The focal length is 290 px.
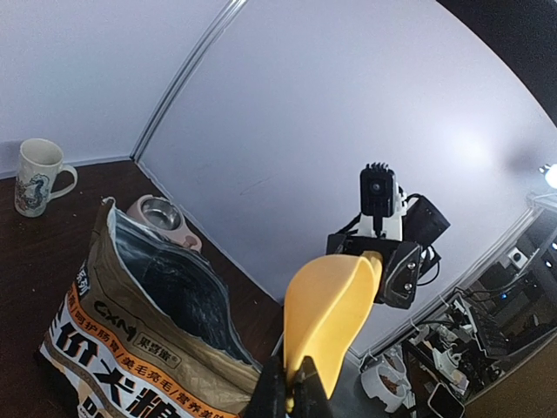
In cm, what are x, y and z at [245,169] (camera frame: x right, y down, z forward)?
(-11.5, -13.8, 82.3)

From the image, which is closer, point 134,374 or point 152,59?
point 134,374

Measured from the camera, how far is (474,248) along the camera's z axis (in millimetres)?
699

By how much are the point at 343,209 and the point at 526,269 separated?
56.7 centimetres

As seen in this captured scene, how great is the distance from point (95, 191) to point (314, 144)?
0.59 meters

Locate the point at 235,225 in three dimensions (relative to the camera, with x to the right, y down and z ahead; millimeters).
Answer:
(-152, 22, 870)

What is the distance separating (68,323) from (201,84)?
31.01 inches

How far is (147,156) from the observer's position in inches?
35.47

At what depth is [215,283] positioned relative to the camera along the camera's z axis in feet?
0.86

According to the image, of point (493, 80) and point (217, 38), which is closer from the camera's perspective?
point (493, 80)

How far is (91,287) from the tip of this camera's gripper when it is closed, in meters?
0.17

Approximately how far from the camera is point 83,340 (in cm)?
19.0

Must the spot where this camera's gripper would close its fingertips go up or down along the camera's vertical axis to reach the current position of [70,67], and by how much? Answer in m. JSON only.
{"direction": "up", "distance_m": 0.375}

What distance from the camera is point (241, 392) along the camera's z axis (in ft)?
0.70

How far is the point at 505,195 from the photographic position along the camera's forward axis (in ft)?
2.11

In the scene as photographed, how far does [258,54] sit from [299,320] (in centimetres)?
81.0

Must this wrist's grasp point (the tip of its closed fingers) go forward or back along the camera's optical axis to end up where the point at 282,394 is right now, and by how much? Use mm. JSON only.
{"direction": "back", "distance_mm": 22}

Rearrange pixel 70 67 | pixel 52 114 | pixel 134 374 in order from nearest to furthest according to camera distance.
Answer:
pixel 134 374
pixel 70 67
pixel 52 114

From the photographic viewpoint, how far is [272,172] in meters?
0.81

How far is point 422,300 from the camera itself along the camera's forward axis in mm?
768

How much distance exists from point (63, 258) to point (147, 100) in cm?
53.1

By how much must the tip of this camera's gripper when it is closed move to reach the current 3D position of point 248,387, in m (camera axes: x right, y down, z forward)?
(-0.031, 0.083, 0.115)

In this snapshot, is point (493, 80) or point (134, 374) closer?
point (134, 374)

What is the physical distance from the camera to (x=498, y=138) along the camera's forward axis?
2.030ft

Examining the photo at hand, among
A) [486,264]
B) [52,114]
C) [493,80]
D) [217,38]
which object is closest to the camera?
[52,114]

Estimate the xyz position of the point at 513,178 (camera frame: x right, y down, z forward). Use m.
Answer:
(0.618, -0.106, 0.628)

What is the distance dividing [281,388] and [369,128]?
728mm
